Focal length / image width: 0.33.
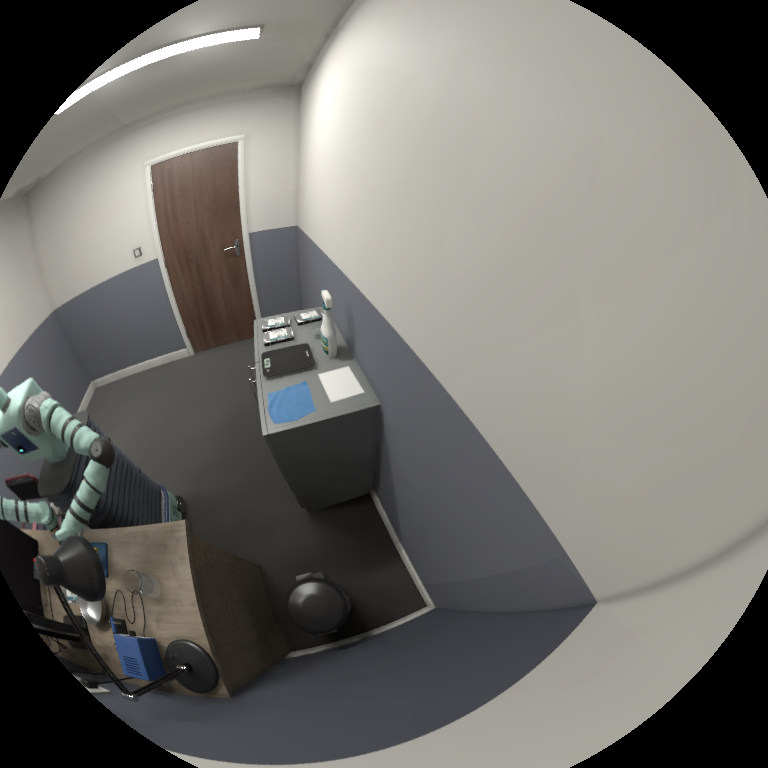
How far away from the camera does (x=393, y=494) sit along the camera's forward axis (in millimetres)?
1043

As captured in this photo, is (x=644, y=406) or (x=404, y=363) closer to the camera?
(x=644, y=406)

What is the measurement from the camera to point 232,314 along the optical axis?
2208 millimetres

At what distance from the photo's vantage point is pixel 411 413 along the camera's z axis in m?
0.693

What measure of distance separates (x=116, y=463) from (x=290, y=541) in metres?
0.997

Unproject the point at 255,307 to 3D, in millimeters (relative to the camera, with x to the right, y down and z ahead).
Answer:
(-1283, -764, 2270)

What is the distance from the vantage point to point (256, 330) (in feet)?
3.917

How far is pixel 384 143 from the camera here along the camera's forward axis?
0.440 metres

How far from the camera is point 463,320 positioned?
413 millimetres

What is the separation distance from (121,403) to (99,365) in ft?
2.287

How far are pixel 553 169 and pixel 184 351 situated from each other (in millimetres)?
3050

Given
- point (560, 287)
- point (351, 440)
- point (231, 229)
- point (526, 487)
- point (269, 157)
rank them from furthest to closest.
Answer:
point (231, 229) → point (269, 157) → point (351, 440) → point (526, 487) → point (560, 287)

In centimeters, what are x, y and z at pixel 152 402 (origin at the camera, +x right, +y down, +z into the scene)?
(-216.0, 17.3, 170.9)

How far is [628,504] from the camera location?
0.179m

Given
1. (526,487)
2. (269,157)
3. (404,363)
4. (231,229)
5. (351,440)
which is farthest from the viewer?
(231,229)

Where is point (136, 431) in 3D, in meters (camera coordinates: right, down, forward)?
(-2.139, 0.410, 1.460)

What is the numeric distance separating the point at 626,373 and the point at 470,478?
38.2cm

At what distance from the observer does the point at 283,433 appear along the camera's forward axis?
791 millimetres

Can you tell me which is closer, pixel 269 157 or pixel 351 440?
pixel 351 440

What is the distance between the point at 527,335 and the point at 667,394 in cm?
19.6

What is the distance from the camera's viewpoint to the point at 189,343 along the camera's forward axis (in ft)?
7.005

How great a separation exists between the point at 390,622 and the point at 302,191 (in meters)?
2.765

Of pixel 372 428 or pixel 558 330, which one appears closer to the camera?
pixel 558 330
